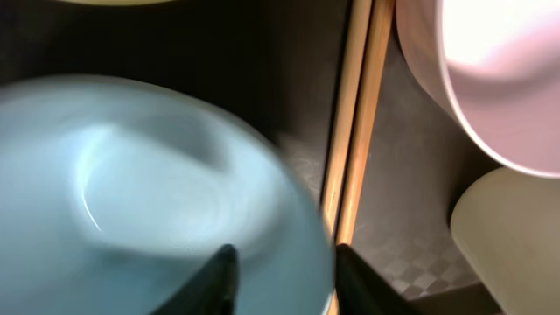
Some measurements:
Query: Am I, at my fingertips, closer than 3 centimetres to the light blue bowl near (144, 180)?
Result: No
